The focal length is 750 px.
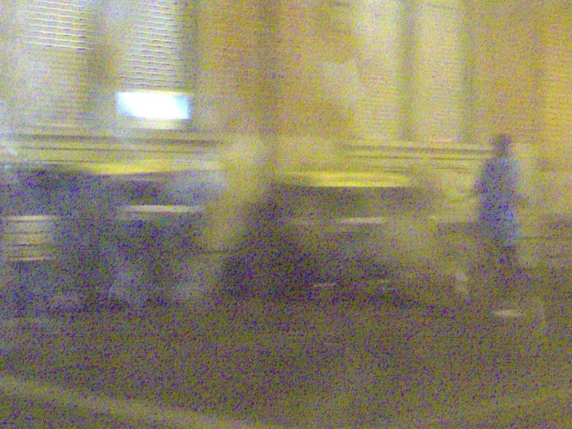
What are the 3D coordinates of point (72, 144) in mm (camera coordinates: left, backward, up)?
(2157, -7453, 676)

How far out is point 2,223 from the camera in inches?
244

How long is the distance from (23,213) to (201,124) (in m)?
2.45

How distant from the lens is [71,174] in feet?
21.9

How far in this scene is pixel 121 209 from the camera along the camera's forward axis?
7.06m

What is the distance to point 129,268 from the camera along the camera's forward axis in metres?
7.10

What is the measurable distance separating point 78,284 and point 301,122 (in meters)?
3.31

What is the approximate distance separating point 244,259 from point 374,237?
150 centimetres

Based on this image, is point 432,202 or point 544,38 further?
point 544,38

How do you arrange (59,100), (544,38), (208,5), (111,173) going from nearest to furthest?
(111,173) → (59,100) → (208,5) → (544,38)

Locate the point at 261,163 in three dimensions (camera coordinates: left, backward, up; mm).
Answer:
(292, -8689, 571)

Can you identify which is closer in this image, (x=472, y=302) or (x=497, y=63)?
(x=472, y=302)

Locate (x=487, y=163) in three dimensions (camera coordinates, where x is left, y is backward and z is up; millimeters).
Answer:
(-1968, -7399, 483)

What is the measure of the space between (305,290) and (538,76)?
5248 millimetres

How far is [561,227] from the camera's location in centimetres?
1144

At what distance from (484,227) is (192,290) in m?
3.05

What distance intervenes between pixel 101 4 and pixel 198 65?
1.22 meters

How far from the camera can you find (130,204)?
23.2 feet

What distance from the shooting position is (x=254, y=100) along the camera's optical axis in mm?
8583

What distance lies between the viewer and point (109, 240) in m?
6.98

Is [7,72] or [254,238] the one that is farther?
[254,238]

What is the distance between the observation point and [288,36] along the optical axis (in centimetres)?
866

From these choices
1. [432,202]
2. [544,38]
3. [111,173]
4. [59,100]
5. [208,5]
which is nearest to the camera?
[111,173]
